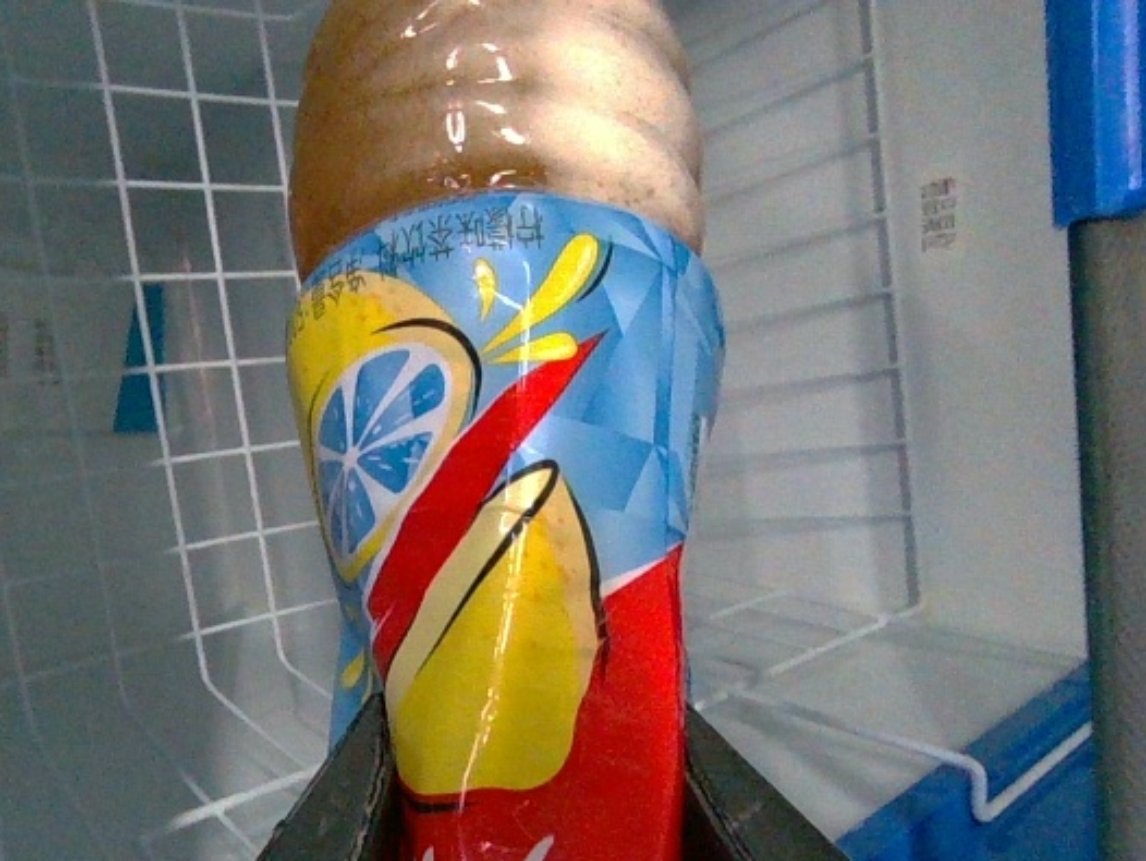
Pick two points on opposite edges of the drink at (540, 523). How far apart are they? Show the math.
True size ≈ 3.7 cm
Endpoints: (323, 523), (685, 523)
Size in pixels = 685 − 323 = 362 px
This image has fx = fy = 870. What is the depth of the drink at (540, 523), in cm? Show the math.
Distance = focal length × true size ÷ size in pixels = 870 × 3.7 ÷ 362 = 8.9 cm
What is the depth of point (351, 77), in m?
0.100
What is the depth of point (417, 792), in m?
0.078
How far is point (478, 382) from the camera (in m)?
0.084
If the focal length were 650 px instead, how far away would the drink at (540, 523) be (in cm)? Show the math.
Distance = focal length × true size ÷ size in pixels = 650 × 3.7 ÷ 362 = 6.6 cm
